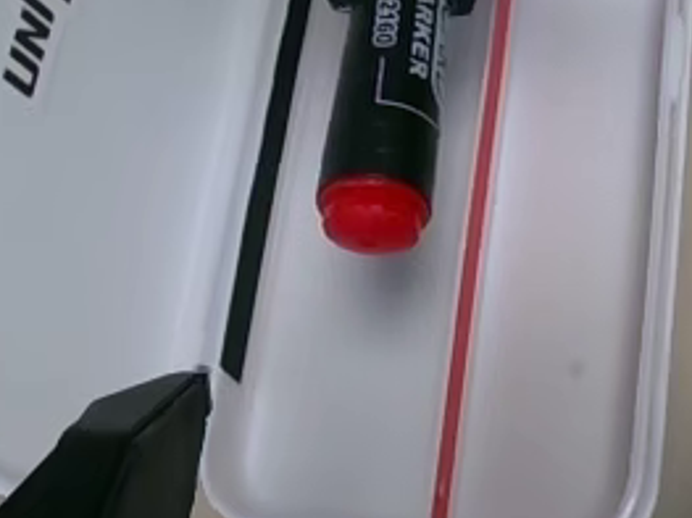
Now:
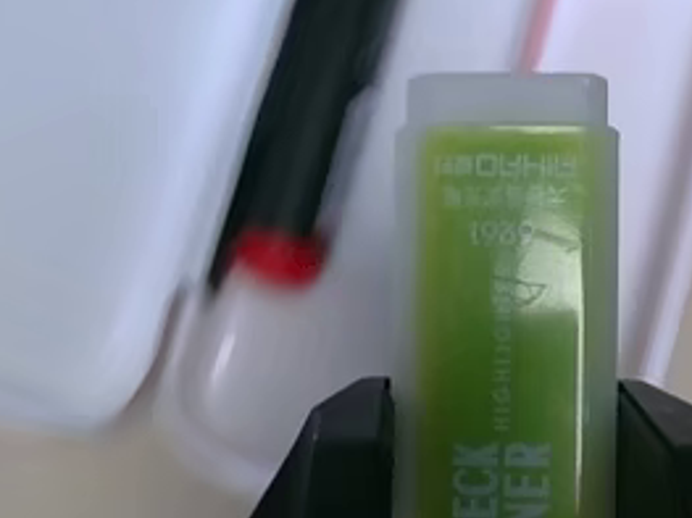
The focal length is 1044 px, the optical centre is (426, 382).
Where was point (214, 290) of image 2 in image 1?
[233, 370]
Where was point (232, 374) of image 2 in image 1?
[263, 450]
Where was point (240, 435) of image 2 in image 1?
[278, 505]
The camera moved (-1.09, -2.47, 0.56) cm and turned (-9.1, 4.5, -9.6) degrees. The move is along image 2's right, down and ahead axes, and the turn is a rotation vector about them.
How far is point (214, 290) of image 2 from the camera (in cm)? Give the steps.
In image 1: (233, 370)
Lens distortion: small
With the camera's turn undone = (233, 370) rotated by (9.1, -4.5, 9.6) degrees = (162, 161)
Disparity in y = 161 - 290 = -129 px
Pixels from centre = 161 - 382 = -221 px
Depth = (focal length * move down - pixels from centre * move ahead) / disparity = (1044 * (-2.47) - (-221) * 0.56) / (-129) = (-2578.68 - (-123.76)) / (-129) = -2454.92 / (-129) = 19.0 cm
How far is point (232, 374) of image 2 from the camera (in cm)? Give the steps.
In image 1: (263, 450)
Lens distortion: small
With the camera's turn undone = (263, 450) rotated by (9.1, -4.5, 9.6) degrees = (182, 248)
Disparity in y = 248 - 374 = -126 px
Pixels from centre = 248 - 382 = -134 px
Depth = (focal length * move down - pixels from centre * move ahead) / disparity = (1044 * (-2.47) - (-134) * 0.56) / (-126) = (-2578.68 - (-75.04)) / (-126) = -2503.64 / (-126) = 19.9 cm
